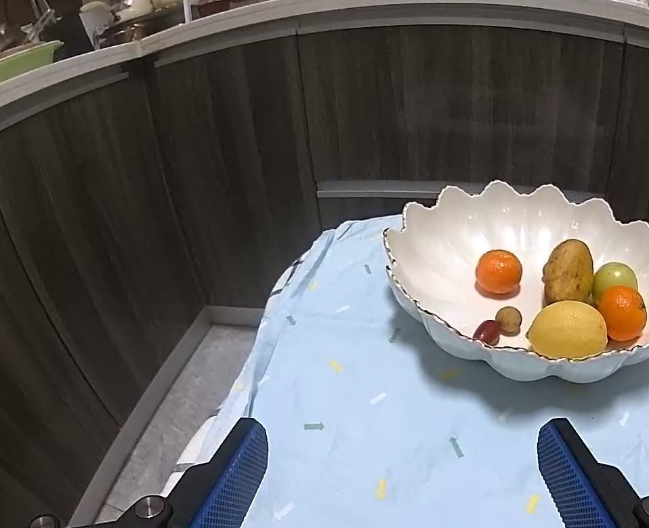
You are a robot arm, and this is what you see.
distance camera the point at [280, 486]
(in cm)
24.3
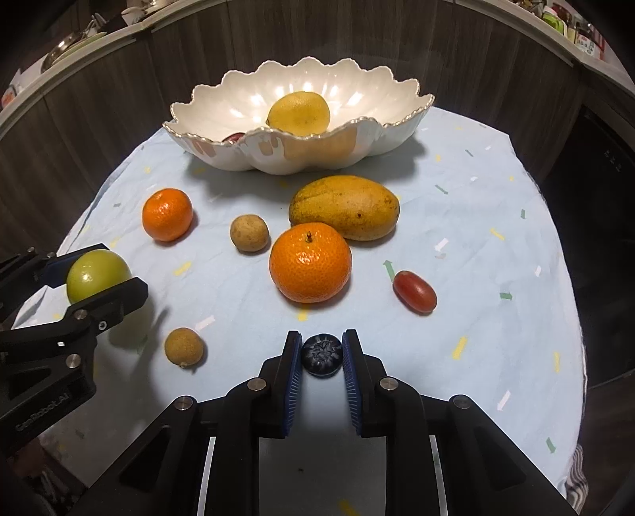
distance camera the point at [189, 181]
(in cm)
21.1
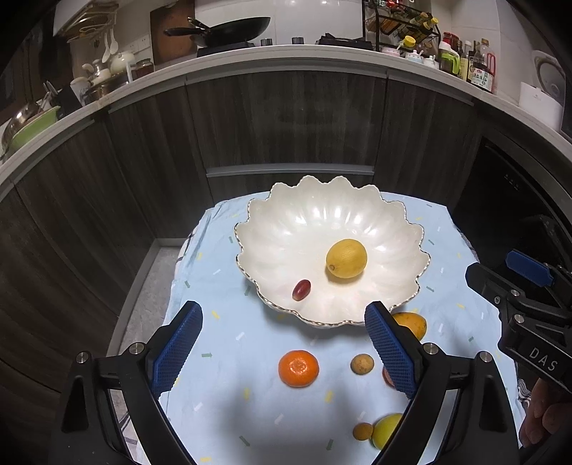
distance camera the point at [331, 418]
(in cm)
18.8
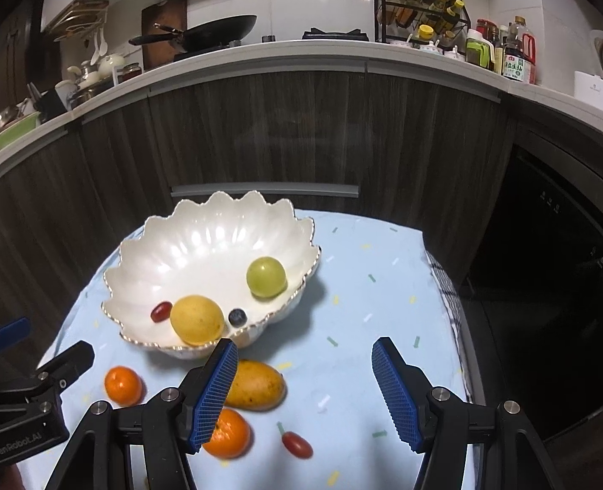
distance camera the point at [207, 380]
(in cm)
7.9
